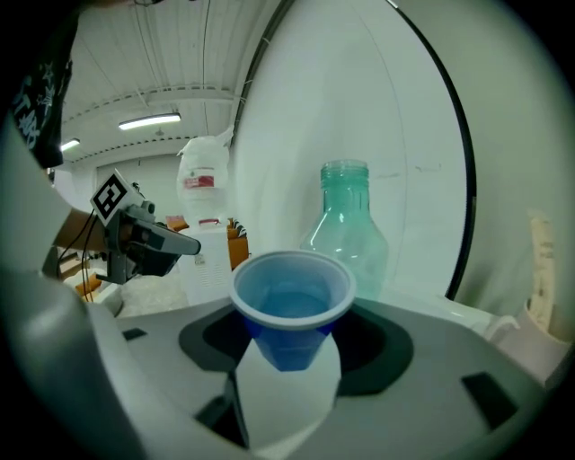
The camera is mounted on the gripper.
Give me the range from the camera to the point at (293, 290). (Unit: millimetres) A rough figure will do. In this image, the depth of the point at (293, 290) is roughly 116 mm.
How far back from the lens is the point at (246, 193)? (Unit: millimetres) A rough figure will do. The distance from the camera to the point at (246, 193) is 1568 mm.
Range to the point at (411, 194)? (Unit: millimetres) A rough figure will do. In camera coordinates, the point at (411, 194) has a depth of 176 mm.
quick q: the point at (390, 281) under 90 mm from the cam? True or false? false
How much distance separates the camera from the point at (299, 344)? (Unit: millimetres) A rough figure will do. Relative to the camera, the point at (299, 344) sits at a depth of 75 mm.
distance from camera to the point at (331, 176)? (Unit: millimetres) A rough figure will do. Judging by eye, the point at (331, 176) is 167 mm from the camera.
